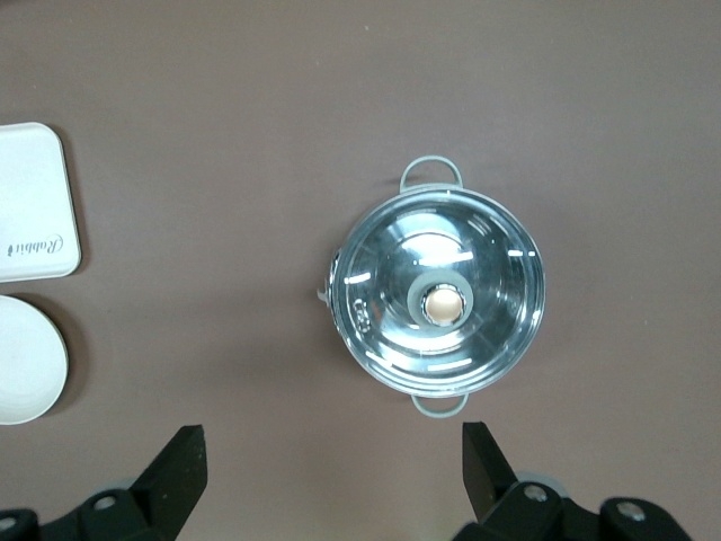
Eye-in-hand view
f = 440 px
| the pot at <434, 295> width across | 24 cm |
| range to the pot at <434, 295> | 44 cm |
